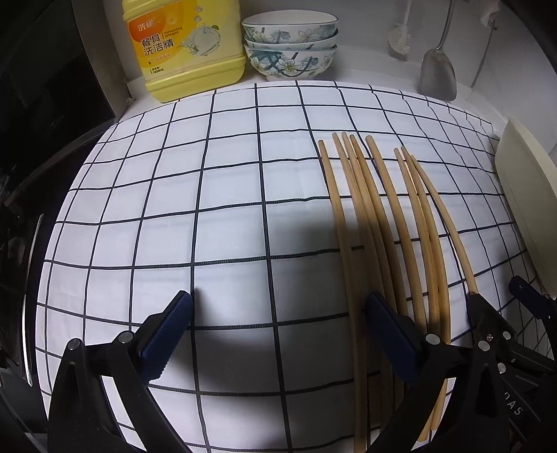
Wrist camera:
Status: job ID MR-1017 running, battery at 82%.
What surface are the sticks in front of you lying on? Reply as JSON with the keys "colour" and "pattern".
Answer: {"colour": "white", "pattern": "black grid lines"}
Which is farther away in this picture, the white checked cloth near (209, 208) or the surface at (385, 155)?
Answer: The surface at (385, 155).
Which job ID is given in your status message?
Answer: MR-1017
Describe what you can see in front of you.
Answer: Several wooden chopsticks lie on a white surface with a black grid pattern, close to your dark gripper fingers. Behind them are a yellow container with Chinese writing on its label and a stack of patterned bowls. Part of a pale dish shows at the right, along with what looks like a metal utensil at the back.
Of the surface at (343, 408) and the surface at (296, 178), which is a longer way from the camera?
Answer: The surface at (296, 178).
